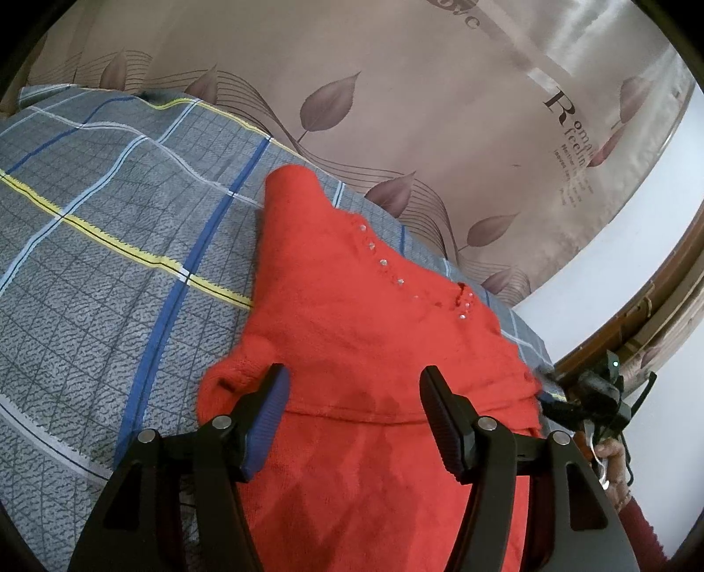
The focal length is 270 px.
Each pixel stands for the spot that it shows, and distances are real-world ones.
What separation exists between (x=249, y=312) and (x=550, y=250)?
514mm

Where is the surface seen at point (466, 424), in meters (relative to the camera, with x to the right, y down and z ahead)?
(0.036, 0.041, 0.073)

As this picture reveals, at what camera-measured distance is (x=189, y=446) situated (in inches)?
2.51

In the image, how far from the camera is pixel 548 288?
486 mm

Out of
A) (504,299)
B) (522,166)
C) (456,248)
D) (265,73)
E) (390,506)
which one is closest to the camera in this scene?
(390,506)

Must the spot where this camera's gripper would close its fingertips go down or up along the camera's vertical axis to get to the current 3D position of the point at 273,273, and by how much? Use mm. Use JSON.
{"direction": "up", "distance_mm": 47}

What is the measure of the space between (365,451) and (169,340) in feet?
0.37

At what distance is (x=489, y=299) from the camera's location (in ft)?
1.46

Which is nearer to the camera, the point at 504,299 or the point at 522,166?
the point at 522,166

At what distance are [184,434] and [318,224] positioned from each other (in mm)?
147

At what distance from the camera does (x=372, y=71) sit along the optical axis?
8.97 inches

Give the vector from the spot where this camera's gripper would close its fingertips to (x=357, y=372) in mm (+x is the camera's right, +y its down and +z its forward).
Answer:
(3, 8, 18)

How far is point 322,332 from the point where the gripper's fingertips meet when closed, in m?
0.03

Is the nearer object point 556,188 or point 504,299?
point 556,188

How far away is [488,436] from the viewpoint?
0.214 ft

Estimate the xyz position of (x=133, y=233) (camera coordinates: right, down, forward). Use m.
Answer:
(-0.128, -0.036, 0.116)

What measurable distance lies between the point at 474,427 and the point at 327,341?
0.300 ft

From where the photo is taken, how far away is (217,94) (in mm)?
225

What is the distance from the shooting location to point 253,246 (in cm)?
17.9

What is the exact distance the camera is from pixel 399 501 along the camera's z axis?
114 mm

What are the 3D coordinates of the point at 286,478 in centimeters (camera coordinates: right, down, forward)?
(-2.9, 7.9, 9.5)

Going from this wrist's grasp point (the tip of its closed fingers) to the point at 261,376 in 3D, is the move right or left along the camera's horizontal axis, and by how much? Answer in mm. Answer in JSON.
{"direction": "left", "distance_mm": 40}

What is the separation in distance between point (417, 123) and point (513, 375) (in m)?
0.33

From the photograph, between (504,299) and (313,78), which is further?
(504,299)

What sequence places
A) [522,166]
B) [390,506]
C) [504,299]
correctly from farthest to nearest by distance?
[504,299] > [522,166] > [390,506]

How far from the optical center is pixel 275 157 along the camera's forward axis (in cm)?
26.1

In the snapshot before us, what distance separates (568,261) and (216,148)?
62.3 cm
